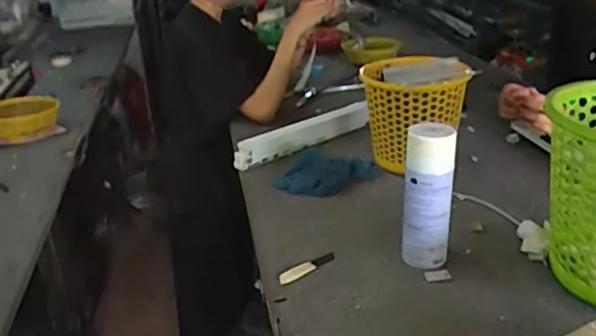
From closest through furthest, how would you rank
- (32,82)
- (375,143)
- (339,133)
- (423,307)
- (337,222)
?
(423,307) < (337,222) < (375,143) < (339,133) < (32,82)

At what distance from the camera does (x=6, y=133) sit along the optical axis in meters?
1.837

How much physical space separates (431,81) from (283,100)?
61.6cm

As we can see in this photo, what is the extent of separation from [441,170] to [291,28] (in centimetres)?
80.0

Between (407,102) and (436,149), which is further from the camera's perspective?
(407,102)

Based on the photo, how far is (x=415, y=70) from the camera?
1160 millimetres

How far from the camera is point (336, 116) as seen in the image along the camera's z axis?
1413mm

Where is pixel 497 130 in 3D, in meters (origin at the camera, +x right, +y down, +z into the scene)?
(0.467, -0.088, 1.351)

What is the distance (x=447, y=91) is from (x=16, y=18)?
202.7 cm

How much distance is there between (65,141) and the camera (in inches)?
70.59

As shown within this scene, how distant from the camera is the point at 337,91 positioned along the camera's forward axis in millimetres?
1734

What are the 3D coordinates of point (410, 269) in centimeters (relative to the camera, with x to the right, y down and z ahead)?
(17.2, 15.4, 87.6)

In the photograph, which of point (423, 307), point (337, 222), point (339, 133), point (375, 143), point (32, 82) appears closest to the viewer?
point (423, 307)

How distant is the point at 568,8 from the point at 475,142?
45.2 cm

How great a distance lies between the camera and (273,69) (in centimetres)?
154.2

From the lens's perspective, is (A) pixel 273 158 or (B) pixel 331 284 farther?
(A) pixel 273 158

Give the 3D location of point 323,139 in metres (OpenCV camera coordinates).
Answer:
(0.061, -0.067, 1.371)

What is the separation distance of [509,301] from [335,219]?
343 mm

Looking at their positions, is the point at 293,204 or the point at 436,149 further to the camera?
the point at 293,204

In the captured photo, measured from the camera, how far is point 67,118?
2017 mm

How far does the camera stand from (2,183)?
1537 mm

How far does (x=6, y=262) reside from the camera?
1.140 metres

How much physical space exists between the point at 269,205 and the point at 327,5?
689 mm
